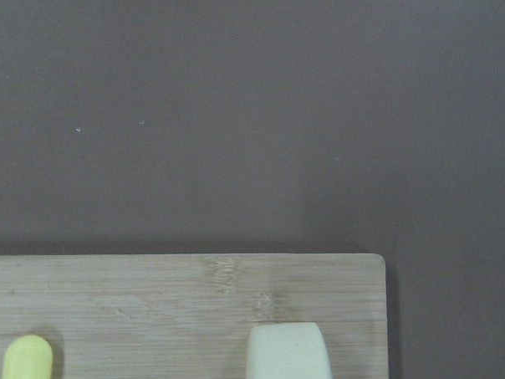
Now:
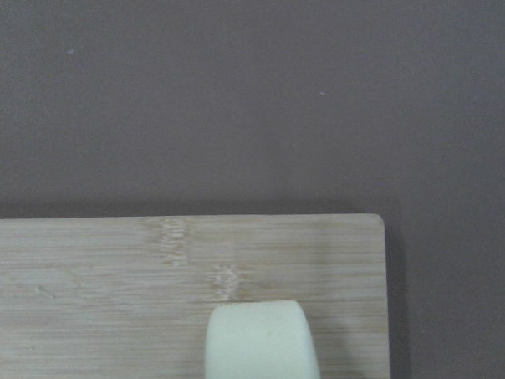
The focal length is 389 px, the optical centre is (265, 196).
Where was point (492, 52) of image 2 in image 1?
[464, 130]
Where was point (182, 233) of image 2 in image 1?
[232, 268]
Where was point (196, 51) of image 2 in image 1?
[239, 124]
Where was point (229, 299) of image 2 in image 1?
[267, 320]
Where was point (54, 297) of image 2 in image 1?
[130, 317]
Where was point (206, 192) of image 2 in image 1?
[245, 234]
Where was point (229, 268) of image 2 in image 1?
[267, 295]
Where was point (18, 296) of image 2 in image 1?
[101, 317]
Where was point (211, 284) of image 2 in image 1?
[253, 307]
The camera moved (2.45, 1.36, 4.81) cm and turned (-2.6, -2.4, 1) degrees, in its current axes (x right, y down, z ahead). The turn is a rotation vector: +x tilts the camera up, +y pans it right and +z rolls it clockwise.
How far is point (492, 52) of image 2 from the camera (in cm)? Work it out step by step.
In image 1: (464, 130)
Lens distortion: small
With the camera's turn undone = (464, 130) rotated by (2.6, 2.4, -1) degrees = (486, 106)
Shift in y = 106 - 52 = 54 px
Pixels from centre = 106 - 196 = -90 px
Depth = (focal length * move down - pixels from centre * move ahead) / shift = (389 * 1.36 - (-90) * 4.81) / 54 = (529.04 - (-432.9)) / 54 = 961.94 / 54 = 17.8 cm
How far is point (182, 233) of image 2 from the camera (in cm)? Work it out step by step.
In image 1: (232, 268)
Lens distortion: small
With the camera's turn undone = (232, 268) rotated by (2.6, 2.4, -1) degrees = (250, 250)
Shift in x = 250 - 182 = 68 px
Pixels from centre = 250 - 265 = -15 px
Depth = (focal length * move right - pixels from centre * move ahead) / shift = (389 * 2.45 - (-15) * 4.81) / 68 = (953.05 - (-72.15)) / 68 = 1025.2 / 68 = 15.1 cm
